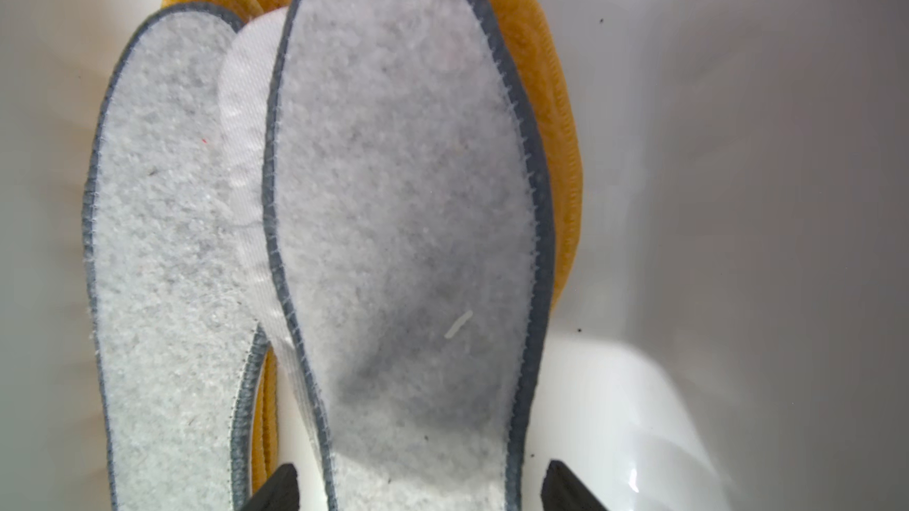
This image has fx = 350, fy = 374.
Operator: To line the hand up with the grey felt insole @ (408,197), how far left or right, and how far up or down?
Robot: Left by 3 mm, then up by 65 mm.
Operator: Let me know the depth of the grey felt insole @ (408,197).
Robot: 94 mm.
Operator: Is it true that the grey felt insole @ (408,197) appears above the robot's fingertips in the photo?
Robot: Yes.
